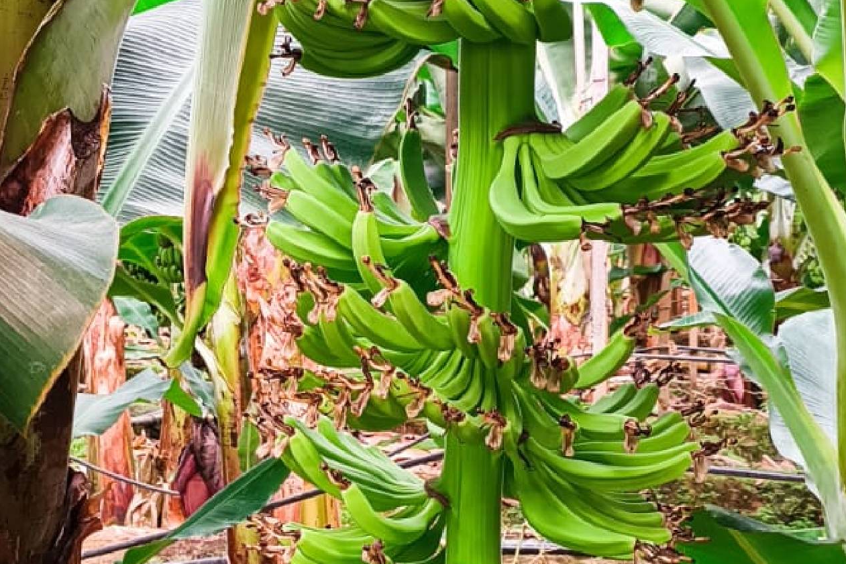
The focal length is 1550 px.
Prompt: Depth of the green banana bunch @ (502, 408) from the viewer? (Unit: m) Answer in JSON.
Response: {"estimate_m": 1.17}

